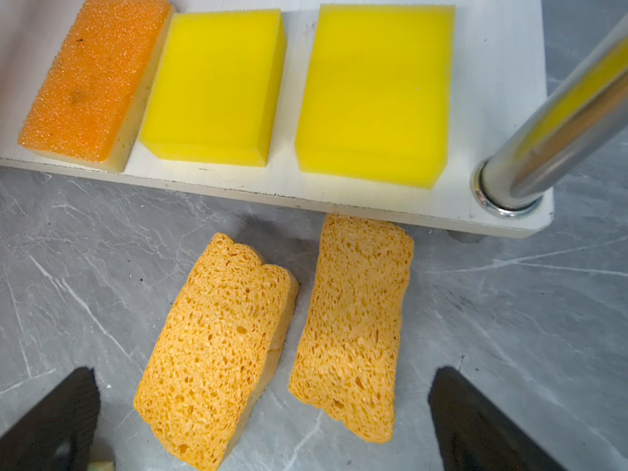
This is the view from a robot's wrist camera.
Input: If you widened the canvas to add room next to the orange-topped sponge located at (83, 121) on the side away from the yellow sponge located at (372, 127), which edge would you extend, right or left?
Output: left
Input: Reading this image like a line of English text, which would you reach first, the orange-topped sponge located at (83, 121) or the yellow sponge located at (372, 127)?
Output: the orange-topped sponge
